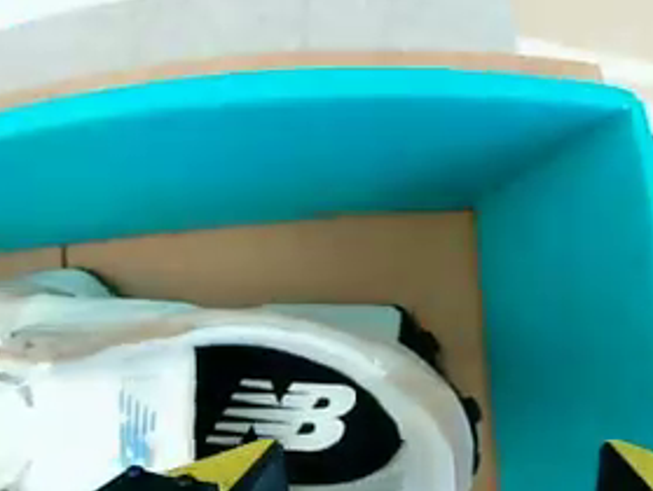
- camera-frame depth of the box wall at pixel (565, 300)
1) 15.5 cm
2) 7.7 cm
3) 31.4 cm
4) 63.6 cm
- 1)
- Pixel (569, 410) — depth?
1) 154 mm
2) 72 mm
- 1)
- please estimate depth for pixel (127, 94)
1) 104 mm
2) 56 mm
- 1)
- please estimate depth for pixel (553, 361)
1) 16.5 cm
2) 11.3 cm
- 1)
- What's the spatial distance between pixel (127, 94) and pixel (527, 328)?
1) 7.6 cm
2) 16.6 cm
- 2)
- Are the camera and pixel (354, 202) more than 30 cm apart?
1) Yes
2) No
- 2)
